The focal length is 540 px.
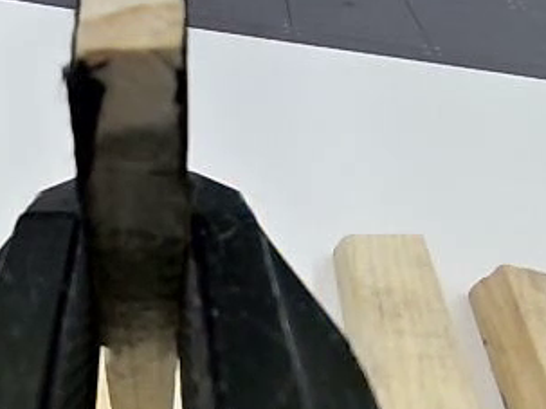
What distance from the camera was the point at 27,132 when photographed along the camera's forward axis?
26.7cm

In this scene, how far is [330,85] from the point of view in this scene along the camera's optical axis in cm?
36.4

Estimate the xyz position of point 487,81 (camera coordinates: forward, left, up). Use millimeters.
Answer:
(414, -145, 86)

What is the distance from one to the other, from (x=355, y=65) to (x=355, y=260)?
187 mm

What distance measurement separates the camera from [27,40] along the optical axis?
1.043 feet

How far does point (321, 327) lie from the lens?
6.7 cm

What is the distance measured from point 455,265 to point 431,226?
2.4 cm

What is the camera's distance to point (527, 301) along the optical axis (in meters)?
0.248

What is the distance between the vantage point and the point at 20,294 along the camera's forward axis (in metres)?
0.060

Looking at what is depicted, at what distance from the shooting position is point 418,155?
338mm

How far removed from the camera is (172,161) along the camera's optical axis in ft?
0.208

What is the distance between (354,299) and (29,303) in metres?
0.186

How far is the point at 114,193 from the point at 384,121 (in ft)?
0.999

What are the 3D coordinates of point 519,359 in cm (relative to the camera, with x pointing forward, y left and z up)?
(23.8, -9.1, -5.8)

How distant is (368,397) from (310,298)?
1.3cm

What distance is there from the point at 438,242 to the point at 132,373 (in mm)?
229

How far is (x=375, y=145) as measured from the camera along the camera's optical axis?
334 mm

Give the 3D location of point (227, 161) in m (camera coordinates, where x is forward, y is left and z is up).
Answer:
(0.293, 0.024, 0.023)
